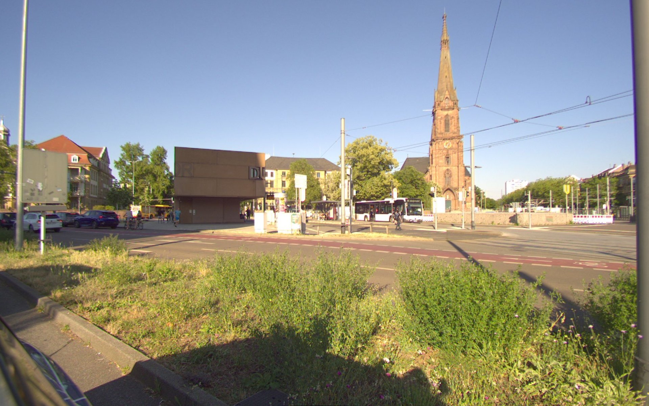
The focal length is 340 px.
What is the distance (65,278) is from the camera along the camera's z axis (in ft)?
21.5

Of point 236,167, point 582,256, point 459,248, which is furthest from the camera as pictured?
point 236,167

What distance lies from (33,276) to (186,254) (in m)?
5.31

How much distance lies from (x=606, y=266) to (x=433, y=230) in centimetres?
1799

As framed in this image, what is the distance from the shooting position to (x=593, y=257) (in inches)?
432

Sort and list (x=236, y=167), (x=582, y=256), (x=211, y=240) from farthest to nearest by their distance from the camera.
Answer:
(x=236, y=167) → (x=211, y=240) → (x=582, y=256)

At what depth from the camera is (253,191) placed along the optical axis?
36073 millimetres

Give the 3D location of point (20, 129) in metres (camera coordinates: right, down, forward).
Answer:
(-10.55, -2.49, 11.89)

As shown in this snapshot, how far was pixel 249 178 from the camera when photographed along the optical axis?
118 ft

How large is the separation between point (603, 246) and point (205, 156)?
104ft

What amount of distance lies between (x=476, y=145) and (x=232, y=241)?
769 inches

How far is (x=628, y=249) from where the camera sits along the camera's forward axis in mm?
13462

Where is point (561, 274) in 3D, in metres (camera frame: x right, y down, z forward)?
(5.71, 1.66, 7.96)

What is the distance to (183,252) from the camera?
42.2ft

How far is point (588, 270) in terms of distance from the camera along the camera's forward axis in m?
8.63

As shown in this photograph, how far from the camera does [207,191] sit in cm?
3423

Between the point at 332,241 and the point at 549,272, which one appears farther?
the point at 332,241

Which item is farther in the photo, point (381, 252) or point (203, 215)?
point (203, 215)

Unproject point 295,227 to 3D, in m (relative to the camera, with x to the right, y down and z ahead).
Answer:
(-1.34, 1.40, 18.82)

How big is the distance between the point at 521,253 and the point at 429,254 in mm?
3471

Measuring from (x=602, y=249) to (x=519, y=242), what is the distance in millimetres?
3691

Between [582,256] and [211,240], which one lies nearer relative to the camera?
[582,256]

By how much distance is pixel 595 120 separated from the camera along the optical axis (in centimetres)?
1480
